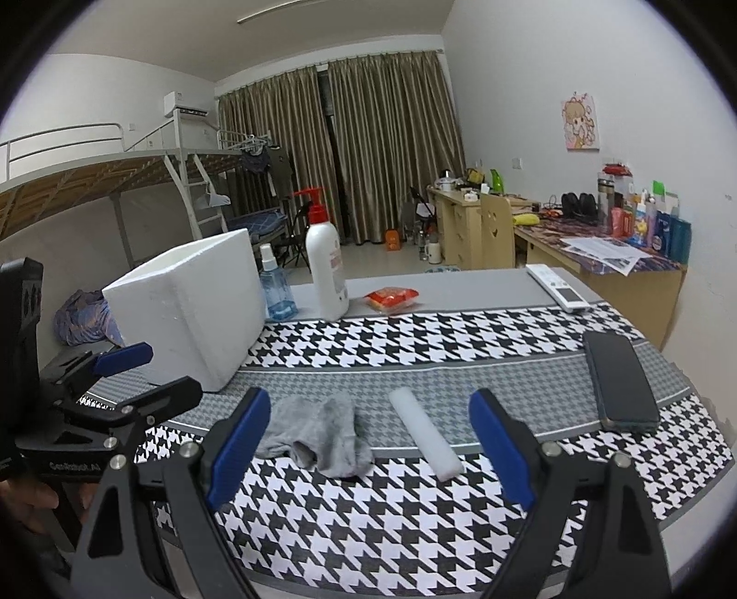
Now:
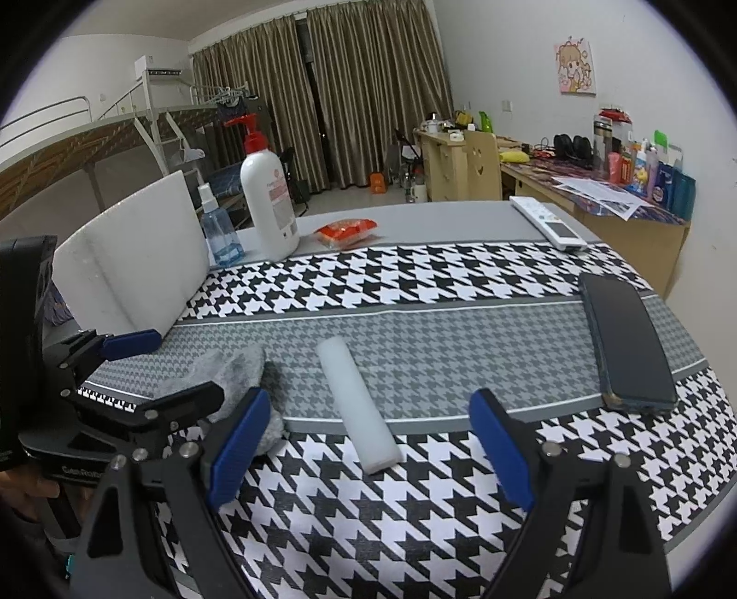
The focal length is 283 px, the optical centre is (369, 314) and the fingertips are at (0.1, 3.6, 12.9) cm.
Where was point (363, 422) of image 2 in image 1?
[434, 447]
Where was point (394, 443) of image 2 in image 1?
[458, 460]
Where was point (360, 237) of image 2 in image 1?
[406, 304]
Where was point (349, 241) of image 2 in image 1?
[397, 308]
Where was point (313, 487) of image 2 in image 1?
[400, 495]
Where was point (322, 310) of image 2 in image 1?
[383, 366]
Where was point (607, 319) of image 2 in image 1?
[604, 365]
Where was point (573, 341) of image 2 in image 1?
[578, 385]
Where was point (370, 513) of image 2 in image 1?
[445, 509]
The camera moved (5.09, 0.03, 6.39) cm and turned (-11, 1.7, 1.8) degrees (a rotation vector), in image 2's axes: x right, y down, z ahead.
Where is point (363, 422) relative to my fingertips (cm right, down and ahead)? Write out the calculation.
In image 1: (434, 447)
Lens distortion: too large to triangulate
Estimated depth ≈ 15.1 cm
Right of the camera ≈ -0.3 cm
Down from the camera ≈ 6.0 cm
Offset = (right, down, depth) - fingertips = (-0.3, 6.0, 15.1) - (0.1, 3.6, 12.9) = (-0.4, 2.4, 2.2) cm
Would the fingertips close on that exact spot? no
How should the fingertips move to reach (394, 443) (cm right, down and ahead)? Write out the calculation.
In image 1: (458, 460)
Lens distortion: too large to triangulate
Estimated depth ≈ 14.0 cm
Right of the camera ≈ 1.4 cm
Down from the camera ≈ 6.9 cm
Offset = (right, down, depth) - fingertips = (1.4, 6.9, 14.0) - (0.1, 3.6, 12.9) = (1.3, 3.3, 1.1) cm
Would the fingertips close on that exact spot? no
